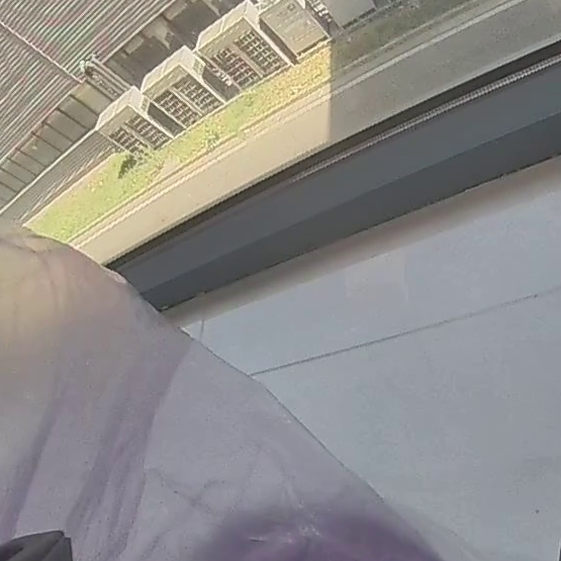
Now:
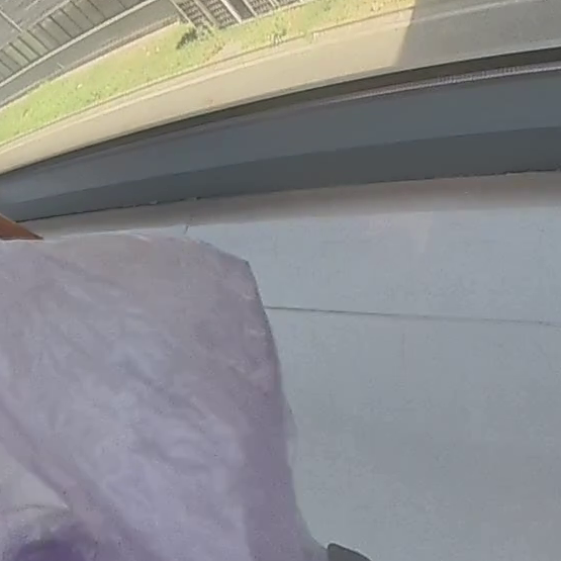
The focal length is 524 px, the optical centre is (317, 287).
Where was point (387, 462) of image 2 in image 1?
[448, 451]
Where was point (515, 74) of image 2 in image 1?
[450, 113]
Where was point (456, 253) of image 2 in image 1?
[448, 268]
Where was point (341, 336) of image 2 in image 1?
[375, 365]
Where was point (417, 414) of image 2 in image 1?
[460, 404]
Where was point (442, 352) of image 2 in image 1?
[463, 349]
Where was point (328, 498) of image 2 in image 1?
[408, 499]
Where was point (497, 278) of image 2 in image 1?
[488, 276]
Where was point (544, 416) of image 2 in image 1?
out of view
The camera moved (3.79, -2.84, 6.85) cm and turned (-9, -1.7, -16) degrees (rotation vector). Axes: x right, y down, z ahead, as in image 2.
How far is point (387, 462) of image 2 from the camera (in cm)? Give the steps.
Same point in image 1: (448, 451)
Lens distortion: too large to triangulate
Depth by eye ≈ 35.9 cm
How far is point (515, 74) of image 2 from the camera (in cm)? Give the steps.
Same point in image 1: (450, 113)
Lens distortion: too large to triangulate
Depth by eye ≈ 39.9 cm
